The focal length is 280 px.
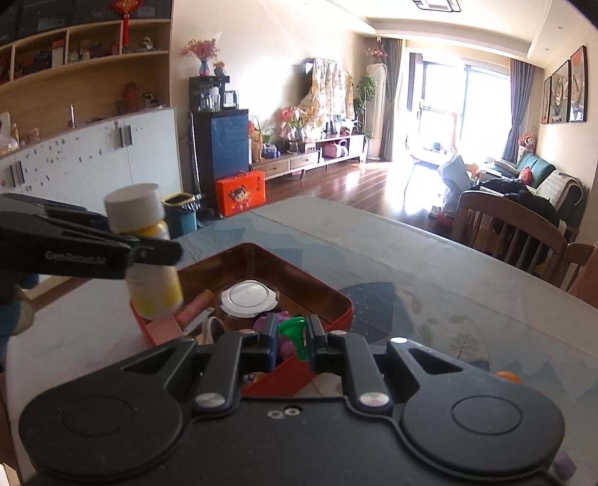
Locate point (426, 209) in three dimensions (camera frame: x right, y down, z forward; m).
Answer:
(1.425, -0.492, 2.749)

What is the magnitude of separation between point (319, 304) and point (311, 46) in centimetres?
381.7

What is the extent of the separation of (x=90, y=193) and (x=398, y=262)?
74.73 inches

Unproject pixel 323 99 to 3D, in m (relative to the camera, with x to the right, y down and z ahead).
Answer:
(0.396, -2.088, 3.311)

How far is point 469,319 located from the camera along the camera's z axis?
1.113ft

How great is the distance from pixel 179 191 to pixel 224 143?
0.572m

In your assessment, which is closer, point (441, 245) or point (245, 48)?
point (441, 245)

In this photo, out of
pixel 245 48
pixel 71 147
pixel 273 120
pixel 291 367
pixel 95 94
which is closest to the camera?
pixel 291 367

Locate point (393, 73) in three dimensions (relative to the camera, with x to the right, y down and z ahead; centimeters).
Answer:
(167.4, -306.8, 376.3)

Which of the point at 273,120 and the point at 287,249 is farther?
the point at 273,120

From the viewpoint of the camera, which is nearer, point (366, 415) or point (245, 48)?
point (366, 415)

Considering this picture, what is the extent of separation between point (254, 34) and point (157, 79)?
127.4cm

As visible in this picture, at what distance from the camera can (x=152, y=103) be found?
1.780 metres

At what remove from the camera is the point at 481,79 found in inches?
120.37

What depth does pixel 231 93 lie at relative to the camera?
228.0 cm

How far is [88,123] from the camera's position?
1365 mm

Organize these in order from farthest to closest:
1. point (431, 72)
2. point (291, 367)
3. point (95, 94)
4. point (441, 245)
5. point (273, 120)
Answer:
point (431, 72) > point (273, 120) > point (95, 94) > point (441, 245) > point (291, 367)

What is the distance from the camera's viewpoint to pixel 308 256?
0.475m

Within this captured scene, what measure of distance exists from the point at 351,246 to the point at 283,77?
10.261 feet

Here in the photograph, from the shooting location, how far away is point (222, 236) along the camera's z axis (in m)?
0.533

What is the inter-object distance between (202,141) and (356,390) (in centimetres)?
241.0

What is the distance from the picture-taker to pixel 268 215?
61.8 cm

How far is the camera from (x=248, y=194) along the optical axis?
2.477 metres
